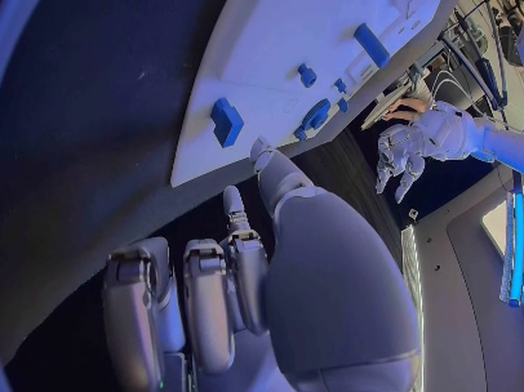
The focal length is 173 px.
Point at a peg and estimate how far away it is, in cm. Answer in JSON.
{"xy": [227, 121], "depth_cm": 11.4}
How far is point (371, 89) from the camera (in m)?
0.429
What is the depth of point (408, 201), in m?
2.310
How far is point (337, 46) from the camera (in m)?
0.127
